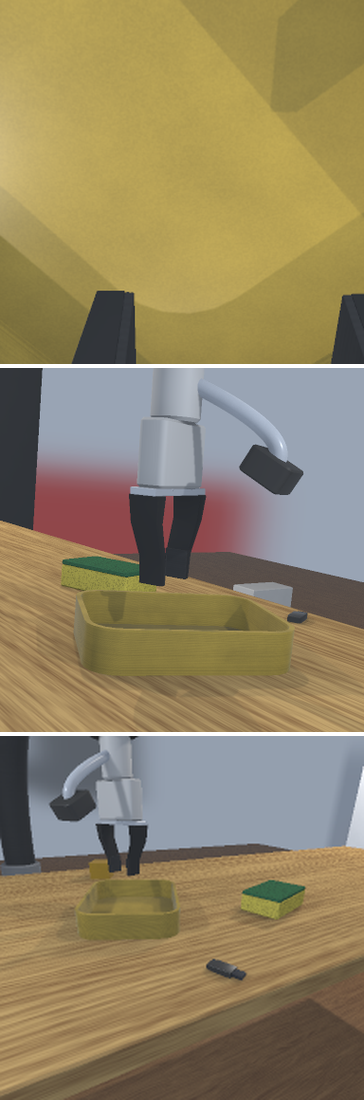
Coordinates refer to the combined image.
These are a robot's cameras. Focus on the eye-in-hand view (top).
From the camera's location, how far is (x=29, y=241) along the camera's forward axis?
0.597 ft

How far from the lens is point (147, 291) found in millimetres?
188

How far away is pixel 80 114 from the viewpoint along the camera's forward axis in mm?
164

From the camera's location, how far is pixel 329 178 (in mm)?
170

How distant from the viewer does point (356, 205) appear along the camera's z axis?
17.3 cm

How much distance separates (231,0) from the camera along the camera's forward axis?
15.0 centimetres
